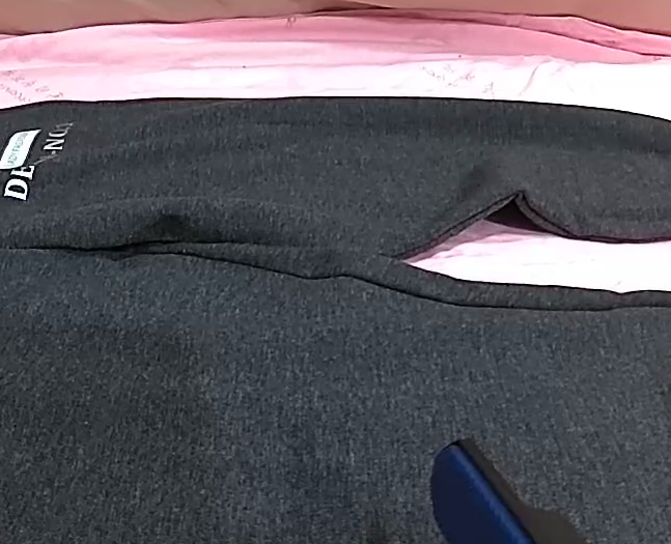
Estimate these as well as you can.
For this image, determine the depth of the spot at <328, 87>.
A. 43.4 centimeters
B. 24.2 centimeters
A. 43.4 centimeters
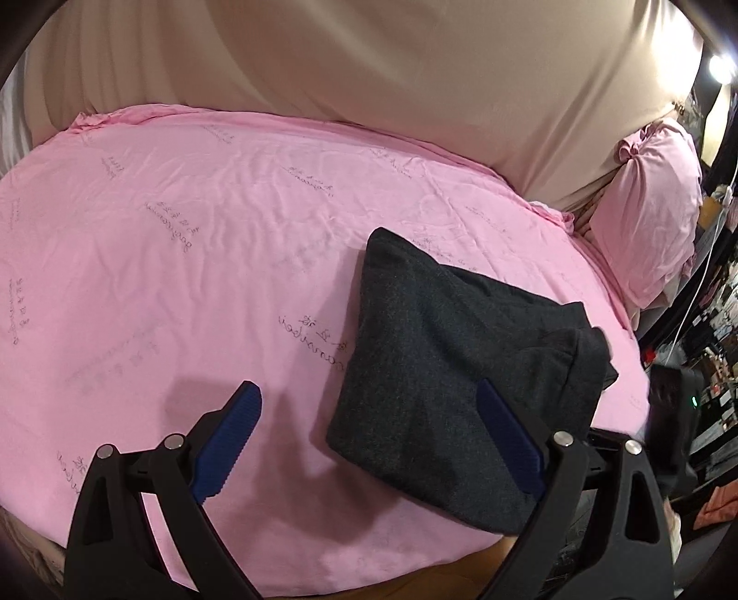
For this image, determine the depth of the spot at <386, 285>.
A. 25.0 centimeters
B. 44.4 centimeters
A. 25.0 centimeters
